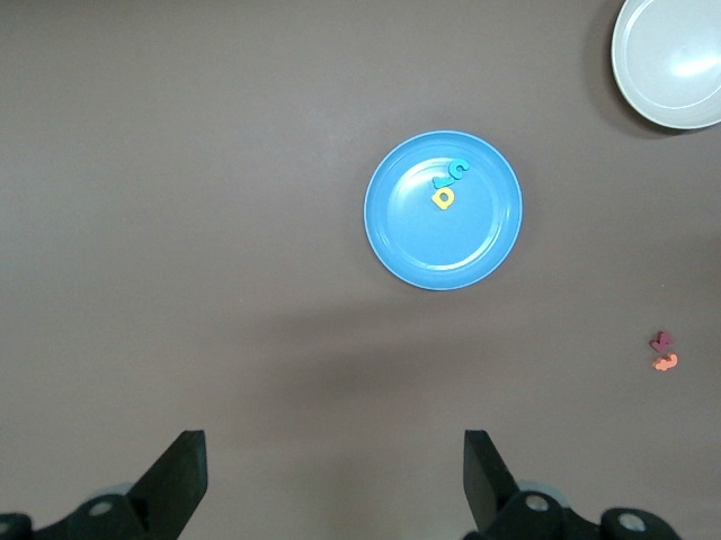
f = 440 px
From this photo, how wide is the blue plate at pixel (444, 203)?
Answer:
19.7cm
